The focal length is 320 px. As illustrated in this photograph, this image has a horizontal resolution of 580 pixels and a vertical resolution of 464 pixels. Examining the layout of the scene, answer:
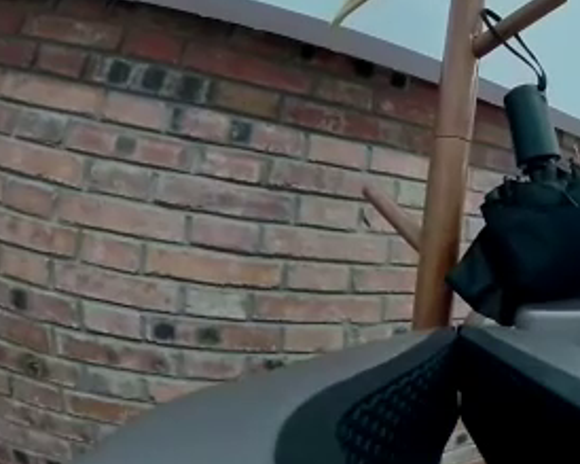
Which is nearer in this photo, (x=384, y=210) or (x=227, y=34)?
(x=384, y=210)

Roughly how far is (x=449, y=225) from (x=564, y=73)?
0.625m

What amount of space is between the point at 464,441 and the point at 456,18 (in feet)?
2.836

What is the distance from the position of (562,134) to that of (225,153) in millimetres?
830

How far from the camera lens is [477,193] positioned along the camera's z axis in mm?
611

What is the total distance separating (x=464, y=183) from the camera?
214mm

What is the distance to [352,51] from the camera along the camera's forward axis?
0.507 m

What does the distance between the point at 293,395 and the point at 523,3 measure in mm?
782

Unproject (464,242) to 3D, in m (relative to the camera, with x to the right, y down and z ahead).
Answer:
(0.363, 0.033, 0.619)

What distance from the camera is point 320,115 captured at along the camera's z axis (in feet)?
1.902

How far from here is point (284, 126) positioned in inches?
22.78

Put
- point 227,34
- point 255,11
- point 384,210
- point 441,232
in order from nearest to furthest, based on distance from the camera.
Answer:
1. point 441,232
2. point 384,210
3. point 255,11
4. point 227,34

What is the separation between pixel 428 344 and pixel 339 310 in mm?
535

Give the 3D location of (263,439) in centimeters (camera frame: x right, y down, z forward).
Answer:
(-0.8, 4.2, 6.6)

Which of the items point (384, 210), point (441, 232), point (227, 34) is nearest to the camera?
point (441, 232)

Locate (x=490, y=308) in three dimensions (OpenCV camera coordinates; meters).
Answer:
(0.126, 0.056, 0.184)

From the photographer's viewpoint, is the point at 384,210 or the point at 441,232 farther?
the point at 384,210

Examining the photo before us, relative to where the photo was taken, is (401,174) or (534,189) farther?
(401,174)

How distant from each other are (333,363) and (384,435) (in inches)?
0.94

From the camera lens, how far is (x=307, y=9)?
16.78 inches

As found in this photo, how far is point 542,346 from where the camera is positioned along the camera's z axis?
0.073 m

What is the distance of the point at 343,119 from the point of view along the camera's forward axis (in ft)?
1.910

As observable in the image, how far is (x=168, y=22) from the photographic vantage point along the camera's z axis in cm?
55.0
